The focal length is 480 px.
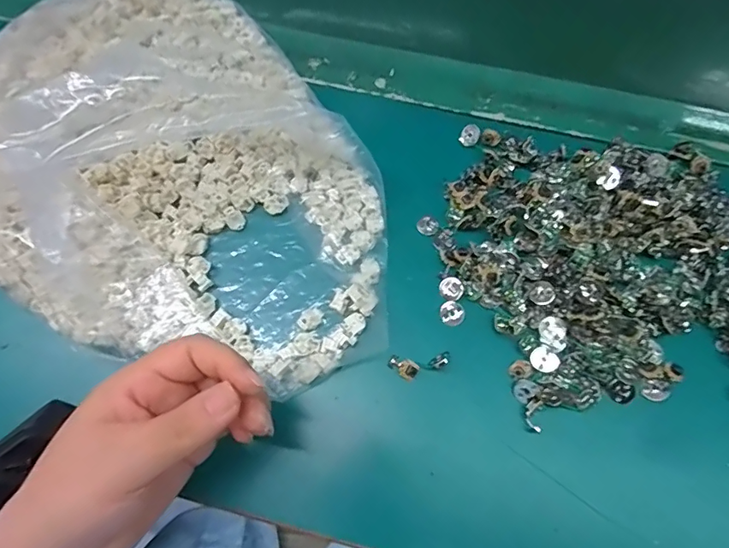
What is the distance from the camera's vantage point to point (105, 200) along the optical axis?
328mm

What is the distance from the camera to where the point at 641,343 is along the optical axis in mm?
301

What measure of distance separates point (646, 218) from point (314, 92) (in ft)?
0.846

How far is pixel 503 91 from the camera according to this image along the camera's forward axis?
375 millimetres

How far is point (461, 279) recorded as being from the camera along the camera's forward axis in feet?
1.051

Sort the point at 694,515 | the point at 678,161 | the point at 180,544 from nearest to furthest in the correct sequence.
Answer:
1. the point at 694,515
2. the point at 180,544
3. the point at 678,161

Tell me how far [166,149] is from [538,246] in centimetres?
27.1

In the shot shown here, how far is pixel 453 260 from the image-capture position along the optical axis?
1.067 ft

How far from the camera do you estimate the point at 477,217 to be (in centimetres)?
33.5

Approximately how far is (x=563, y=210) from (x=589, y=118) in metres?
0.093

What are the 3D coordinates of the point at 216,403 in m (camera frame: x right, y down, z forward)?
(-0.065, 0.057, 0.211)

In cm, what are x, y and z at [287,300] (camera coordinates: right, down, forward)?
(-5.2, 1.8, 32.3)

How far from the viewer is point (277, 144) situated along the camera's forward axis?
0.353 meters

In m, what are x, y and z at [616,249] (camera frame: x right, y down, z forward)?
(0.169, -0.016, 0.323)

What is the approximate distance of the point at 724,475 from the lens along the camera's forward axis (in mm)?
280

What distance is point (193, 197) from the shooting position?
0.342 meters

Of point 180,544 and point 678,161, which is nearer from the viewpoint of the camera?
point 180,544

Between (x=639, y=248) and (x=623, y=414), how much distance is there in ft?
0.350

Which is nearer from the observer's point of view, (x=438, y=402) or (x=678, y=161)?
(x=438, y=402)

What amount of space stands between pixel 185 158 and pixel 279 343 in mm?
155

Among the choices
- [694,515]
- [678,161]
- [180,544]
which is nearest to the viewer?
[694,515]

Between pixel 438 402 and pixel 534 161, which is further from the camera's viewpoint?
pixel 534 161

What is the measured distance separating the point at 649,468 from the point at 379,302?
0.617 ft
